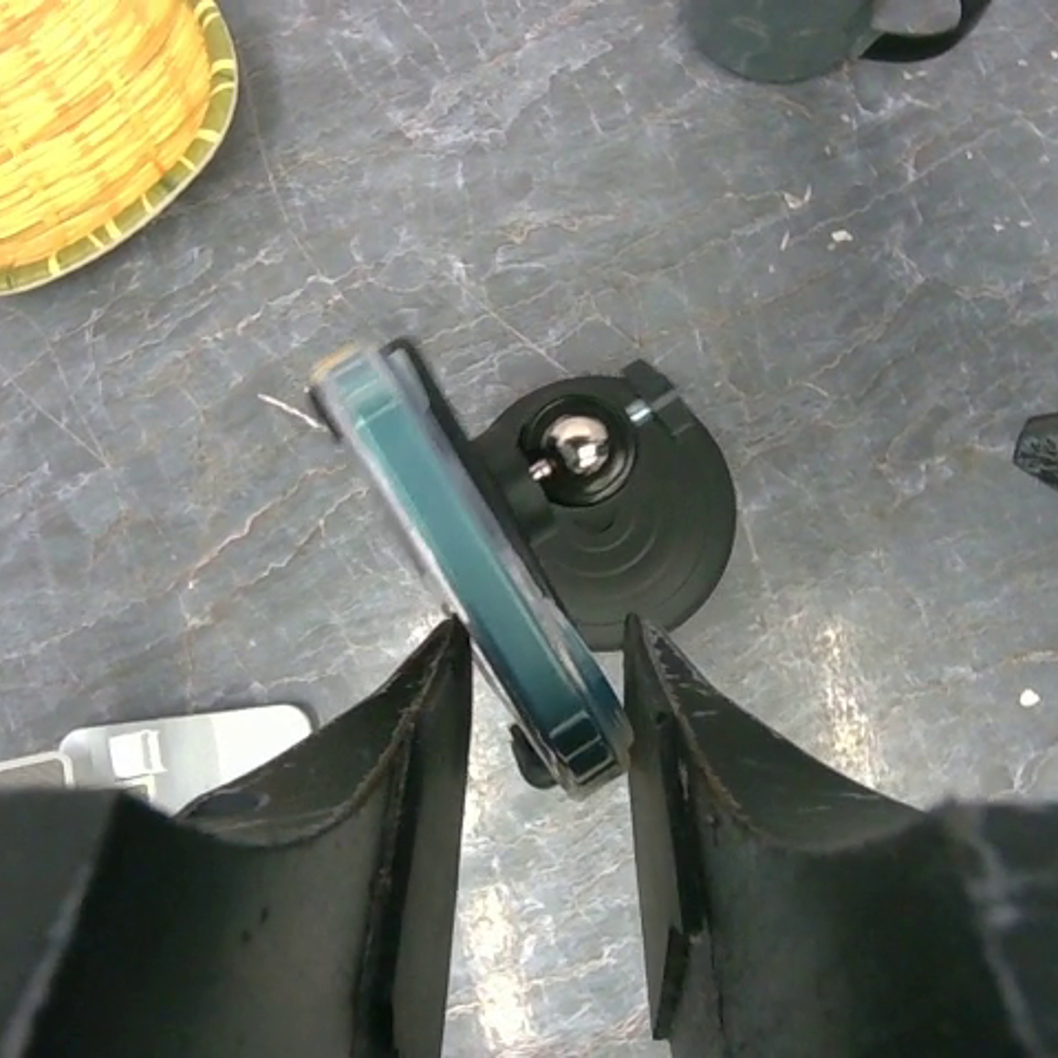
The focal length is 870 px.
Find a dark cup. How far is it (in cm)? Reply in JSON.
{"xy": [779, 42], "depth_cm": 33.2}
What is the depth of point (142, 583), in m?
0.372
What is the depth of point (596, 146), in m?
0.368
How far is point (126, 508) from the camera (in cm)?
37.5
